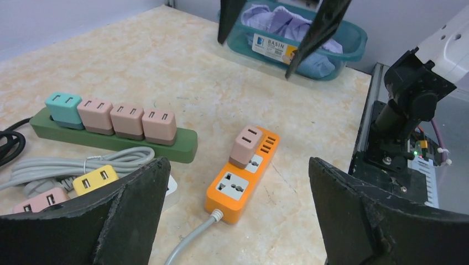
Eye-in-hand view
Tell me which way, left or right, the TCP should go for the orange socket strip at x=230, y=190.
Left
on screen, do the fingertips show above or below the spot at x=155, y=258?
Above
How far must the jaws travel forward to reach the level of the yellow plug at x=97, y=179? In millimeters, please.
Around 41 mm
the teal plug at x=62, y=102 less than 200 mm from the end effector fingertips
No
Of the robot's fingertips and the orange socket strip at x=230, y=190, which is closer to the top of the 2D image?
The robot's fingertips
